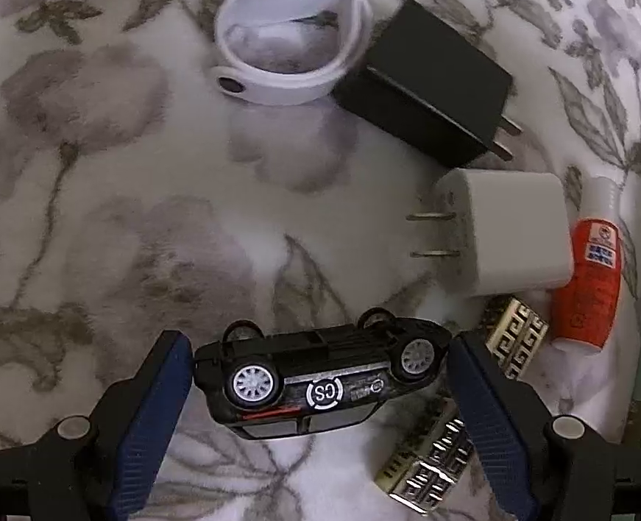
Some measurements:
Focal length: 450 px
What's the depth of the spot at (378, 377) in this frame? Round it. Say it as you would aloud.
twelve centimetres
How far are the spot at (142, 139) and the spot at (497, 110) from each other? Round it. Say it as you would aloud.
twelve centimetres
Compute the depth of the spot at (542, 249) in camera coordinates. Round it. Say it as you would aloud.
fourteen centimetres
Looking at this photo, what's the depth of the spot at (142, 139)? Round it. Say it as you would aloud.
fourteen centimetres
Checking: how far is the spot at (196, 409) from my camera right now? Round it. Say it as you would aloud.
thirteen centimetres
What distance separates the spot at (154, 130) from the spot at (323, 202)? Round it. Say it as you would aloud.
six centimetres
